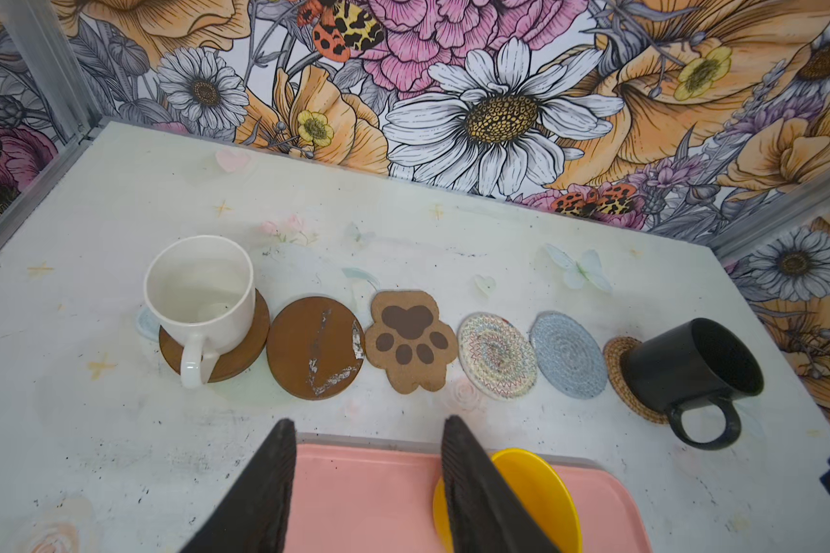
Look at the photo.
checking depth order, the tray at column 359, row 495 or the bare brown disc at column 305, row 344 nearer the camera? Use a full sentence.
Answer:
The tray at column 359, row 495 and the bare brown disc at column 305, row 344 differ in depth, and the closer of them is the tray.
The white mug at column 199, row 284 from the blue disc at column 568, row 355, distance? Use a full sentence.
Answer:
The distance from the white mug at column 199, row 284 to the blue disc at column 568, row 355 is 45.5 cm.
i wonder if the bare brown disc at column 305, row 344 is wider than 4 cm
Answer:
Yes
How far is the tray at column 359, row 495 away from the bare brown disc at column 305, row 344? Use a full sentence.
Answer:
The segment joining the tray at column 359, row 495 and the bare brown disc at column 305, row 344 has a length of 14.3 cm.
Next: the blue disc at column 568, row 355 or the white mug at column 199, row 284, which is closer to the camera? Use a full sentence.
Answer:
Comparing how far the blue disc at column 568, row 355 and the white mug at column 199, row 284 are from the camera, the nearer is the white mug.
